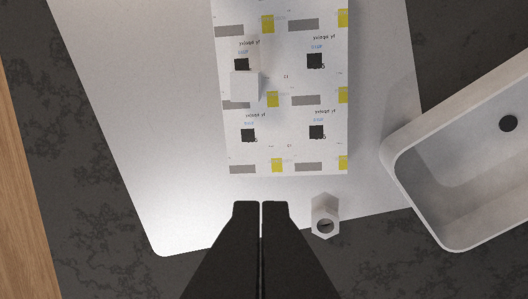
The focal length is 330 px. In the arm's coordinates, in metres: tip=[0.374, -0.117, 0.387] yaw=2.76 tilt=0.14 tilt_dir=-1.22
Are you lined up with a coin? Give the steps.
Coin: at (508, 123)
Where the gripper would land: (283, 96)
Gap right in the image ≈ 0.285 m
Gap up in the image ≈ -0.032 m
Image right, in the arm's axes = (cos(yaw), sin(yaw)) = (cos(2.76), sin(2.76)) = (-0.928, 0.372)
Image up, in the arm's axes = (-sin(yaw), cos(yaw)) = (-0.372, -0.928)
Move = gap right · image right + gap up · image up = 0.285 · (-0.928, 0.372) + (-0.032) · (-0.372, -0.928) = (-0.253, 0.136) m
Goal = tip + move = (0.374, -0.117) + (-0.253, 0.136) = (0.121, 0.019) m
Length of the move = √((-0.253)² + 0.136²) = 0.287 m
Lined up (within 0.02 m)? 0.287 ≥ 0.02, so no
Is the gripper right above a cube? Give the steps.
Cube: at (245, 86)
Where the gripper would land: (283, 96)
Gap right in the image ≈ -0.043 m
Gap up in the image ≈ 0.016 m
Image right, in the arm's axes = (cos(yaw), sin(yaw)) = (cos(2.76), sin(2.76)) = (-0.928, 0.372)
Image up, in the arm's axes = (-sin(yaw), cos(yaw)) = (-0.372, -0.928)
Move = gap right · image right + gap up · image up = -0.043 · (-0.928, 0.372) + 0.016 · (-0.372, -0.928) = (0.034, -0.031) m
Goal = tip + move = (0.374, -0.117) + (0.034, -0.031) = (0.408, -0.148) m
Length of the move = √(0.034² + (-0.031)²) = 0.046 m
Lined up (within 0.02 m)? 0.046 ≥ 0.02, so no
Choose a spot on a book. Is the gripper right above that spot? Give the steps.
Book: at (290, 85)
Where the gripper would land: (283, 96)
Gap right in the image ≈ 0.008 m
Gap up in the image ≈ 0.014 m
Image right, in the arm's axes = (cos(yaw), sin(yaw)) = (cos(2.76), sin(2.76)) = (-0.928, 0.372)
Image up, in the arm's axes = (-sin(yaw), cos(yaw)) = (-0.372, -0.928)
Move = gap right · image right + gap up · image up = 0.008 · (-0.928, 0.372) + 0.014 · (-0.372, -0.928) = (-0.013, -0.010) m
Goal = tip + move = (0.374, -0.117) + (-0.013, -0.010) = (0.361, -0.127) m
Length of the move = √((-0.013)² + (-0.010)²) = 0.016 m
Lined up (within 0.02 m)? 0.016 < 0.02, so yes
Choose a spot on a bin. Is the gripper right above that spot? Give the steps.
Bin: at (467, 159)
Where the gripper would land: (283, 96)
Gap right in the image ≈ 0.245 m
Gap up in the image ≈ -0.083 m
Image right, in the arm's axes = (cos(yaw), sin(yaw)) = (cos(2.76), sin(2.76)) = (-0.928, 0.372)
Image up, in the arm's axes = (-sin(yaw), cos(yaw)) = (-0.372, -0.928)
Move = gap right · image right + gap up · image up = 0.245 · (-0.928, 0.372) + (-0.083) · (-0.372, -0.928) = (-0.196, 0.168) m
Goal = tip + move = (0.374, -0.117) + (-0.196, 0.168) = (0.178, 0.051) m
Length of the move = √((-0.196)² + 0.168²) = 0.258 m
Lined up (within 0.02 m)? 0.258 ≥ 0.02, so no
